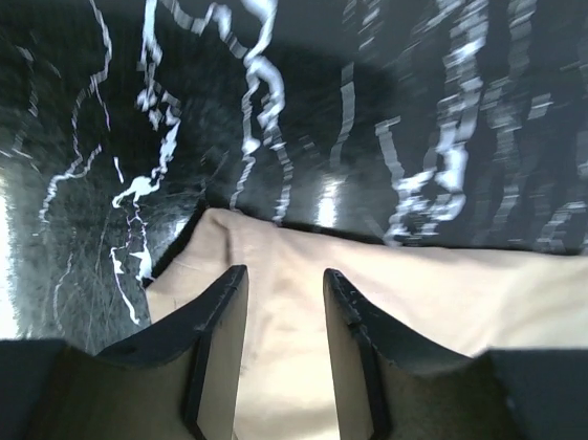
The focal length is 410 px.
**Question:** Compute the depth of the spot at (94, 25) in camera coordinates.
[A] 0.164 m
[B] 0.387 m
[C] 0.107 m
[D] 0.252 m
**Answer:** [A]

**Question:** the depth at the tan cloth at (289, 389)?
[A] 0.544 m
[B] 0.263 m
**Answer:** [B]

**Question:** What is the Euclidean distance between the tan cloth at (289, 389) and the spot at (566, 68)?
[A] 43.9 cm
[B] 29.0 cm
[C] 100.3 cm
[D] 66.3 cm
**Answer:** [B]

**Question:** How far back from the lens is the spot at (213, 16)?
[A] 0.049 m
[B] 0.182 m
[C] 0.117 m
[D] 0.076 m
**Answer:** [B]

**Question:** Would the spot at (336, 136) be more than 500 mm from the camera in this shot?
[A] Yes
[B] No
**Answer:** [B]

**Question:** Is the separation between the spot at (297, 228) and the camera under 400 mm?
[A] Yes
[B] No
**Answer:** [A]

